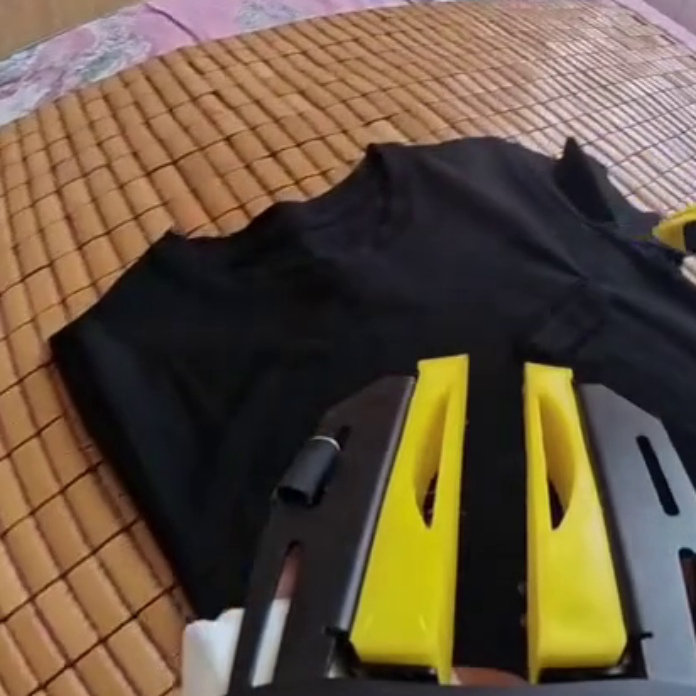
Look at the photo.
- Which is farther from the spot the photo was taken from, the point at (220, 17) or the point at (168, 259)?
- the point at (220, 17)
- Need depth of the point at (409, 228) from the camera. A rough figure will do.
- approximately 0.40 m
- how far away is the point at (666, 605) from the camera in this shot
A rough figure will do.
- approximately 0.05 m
- How far apart are the point at (409, 228) and the point at (220, 17) in real space, point to point? A rough figure will do.
- approximately 0.50 m
- Order the point at (507, 492) and the point at (333, 620) by distance to the camera: which is closest?
- the point at (333, 620)
- Judging from the image, how far is the point at (507, 492) from the point at (666, 605)? A rough figure will do.
- approximately 0.24 m
- From this vantage point, how far off is the point at (196, 460)? A rough figure will do.
- approximately 0.29 m
